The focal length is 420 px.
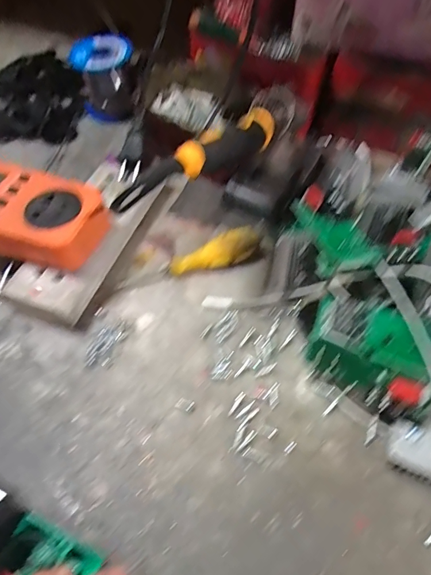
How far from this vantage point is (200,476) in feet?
0.849

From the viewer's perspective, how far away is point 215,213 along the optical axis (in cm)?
38.2

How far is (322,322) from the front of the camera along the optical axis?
28.7 cm

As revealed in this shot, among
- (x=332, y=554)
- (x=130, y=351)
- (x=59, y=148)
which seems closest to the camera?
(x=332, y=554)

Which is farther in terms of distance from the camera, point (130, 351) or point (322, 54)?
point (322, 54)

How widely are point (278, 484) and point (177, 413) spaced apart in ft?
0.256

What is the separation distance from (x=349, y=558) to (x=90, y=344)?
21.4 centimetres

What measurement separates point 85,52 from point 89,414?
36.8 centimetres

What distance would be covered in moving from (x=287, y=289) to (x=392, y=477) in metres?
0.141

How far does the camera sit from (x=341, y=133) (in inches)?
16.54

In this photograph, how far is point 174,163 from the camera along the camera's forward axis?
0.763ft

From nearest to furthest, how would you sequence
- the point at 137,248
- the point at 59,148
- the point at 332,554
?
1. the point at 332,554
2. the point at 137,248
3. the point at 59,148

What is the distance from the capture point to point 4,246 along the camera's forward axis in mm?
302

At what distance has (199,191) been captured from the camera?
386 mm

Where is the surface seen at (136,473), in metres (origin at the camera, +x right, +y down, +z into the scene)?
(-0.049, 0.116, 0.261)

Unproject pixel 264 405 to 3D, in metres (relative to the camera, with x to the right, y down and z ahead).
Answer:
(0.033, 0.079, 0.280)

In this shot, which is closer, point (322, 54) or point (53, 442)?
point (53, 442)

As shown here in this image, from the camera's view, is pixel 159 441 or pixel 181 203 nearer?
pixel 159 441

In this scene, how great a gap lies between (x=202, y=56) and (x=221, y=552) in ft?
1.347

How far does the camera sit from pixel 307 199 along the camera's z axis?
1.062 feet

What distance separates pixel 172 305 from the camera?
33.0 cm

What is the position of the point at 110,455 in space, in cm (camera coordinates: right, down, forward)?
(-6.7, 10.8, 26.7)

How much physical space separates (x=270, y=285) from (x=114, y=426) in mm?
152
